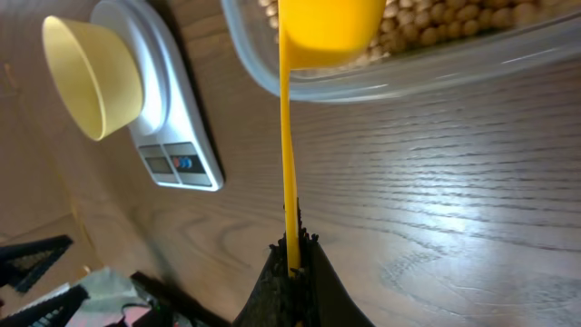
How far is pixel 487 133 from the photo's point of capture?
15.8 centimetres

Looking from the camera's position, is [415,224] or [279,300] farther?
[415,224]

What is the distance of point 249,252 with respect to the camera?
14.05 inches

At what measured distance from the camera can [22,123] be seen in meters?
0.84

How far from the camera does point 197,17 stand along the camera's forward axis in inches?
10.53

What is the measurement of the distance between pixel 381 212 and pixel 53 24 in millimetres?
337

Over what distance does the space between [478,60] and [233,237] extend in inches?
12.95

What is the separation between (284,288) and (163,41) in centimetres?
28.0

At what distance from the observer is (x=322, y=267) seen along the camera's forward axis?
74 millimetres

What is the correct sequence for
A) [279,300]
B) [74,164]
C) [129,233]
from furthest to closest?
[74,164] → [129,233] → [279,300]

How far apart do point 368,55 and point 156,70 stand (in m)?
0.22

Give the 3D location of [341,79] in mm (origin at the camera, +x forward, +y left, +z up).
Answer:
(129, -24, 36)

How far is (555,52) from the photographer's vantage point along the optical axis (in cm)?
8.0

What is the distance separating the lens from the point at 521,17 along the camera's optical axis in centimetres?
9.6

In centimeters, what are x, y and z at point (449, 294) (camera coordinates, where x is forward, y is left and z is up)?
(20.7, -11.5, -9.4)

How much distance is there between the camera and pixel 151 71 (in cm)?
28.1

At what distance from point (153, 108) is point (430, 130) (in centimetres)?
26.0

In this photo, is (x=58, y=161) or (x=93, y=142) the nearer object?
(x=93, y=142)

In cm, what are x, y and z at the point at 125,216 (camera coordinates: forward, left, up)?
(62.6, 34.6, -11.6)

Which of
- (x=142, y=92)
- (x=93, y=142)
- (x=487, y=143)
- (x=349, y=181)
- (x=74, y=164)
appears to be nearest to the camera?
(x=487, y=143)

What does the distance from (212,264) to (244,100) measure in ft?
0.91

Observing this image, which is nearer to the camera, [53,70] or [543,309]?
[543,309]

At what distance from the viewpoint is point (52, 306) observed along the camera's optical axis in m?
0.27
